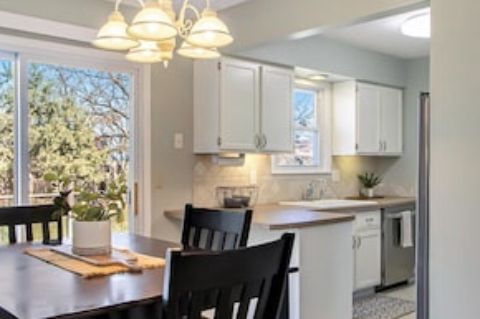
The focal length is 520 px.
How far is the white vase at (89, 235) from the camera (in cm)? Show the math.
Opposite edges: (71, 238), (112, 238)
Physical size: about 17.1 cm
Size in pixels = 112 - 71 = 41 px
Distance = focal length * physical size / size in pixels = 520 * 17.1 / 41 = 216.9 cm
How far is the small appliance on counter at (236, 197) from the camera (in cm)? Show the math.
Opposite edges: (215, 197), (257, 195)
Physical size: about 35.7 cm
Size in pixels = sqrt((257 - 215)^2 + (197 - 195)^2) = 42 px
Distance = focal length * physical size / size in pixels = 520 * 35.7 / 42 = 442.0 cm
